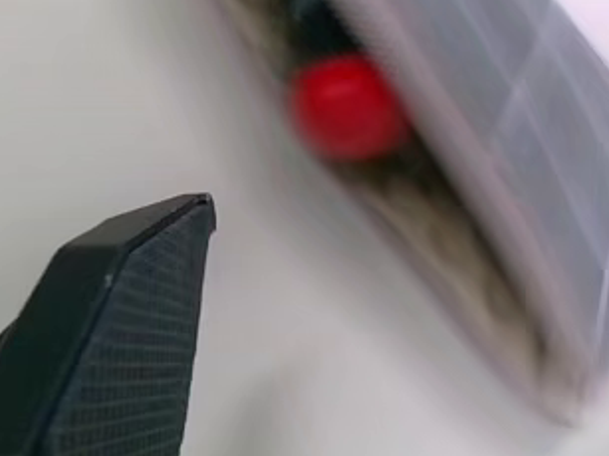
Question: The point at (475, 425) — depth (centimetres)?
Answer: 17.0

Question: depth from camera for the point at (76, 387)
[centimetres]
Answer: 6.7

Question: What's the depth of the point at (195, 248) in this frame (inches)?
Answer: 4.0

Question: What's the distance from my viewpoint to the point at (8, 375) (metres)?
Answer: 0.066

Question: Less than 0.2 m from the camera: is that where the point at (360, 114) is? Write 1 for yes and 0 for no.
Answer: 1

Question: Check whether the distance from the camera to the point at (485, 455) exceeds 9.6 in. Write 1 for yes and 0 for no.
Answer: 0

